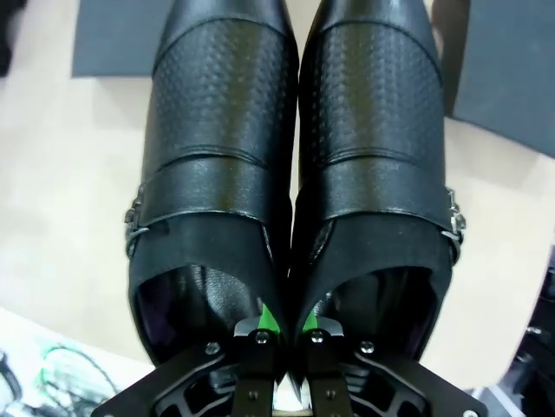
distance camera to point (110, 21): 0.253 metres
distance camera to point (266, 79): 0.122 metres
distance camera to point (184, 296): 0.133 metres
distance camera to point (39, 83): 0.331 metres
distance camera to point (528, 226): 0.368 metres
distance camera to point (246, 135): 0.115 metres
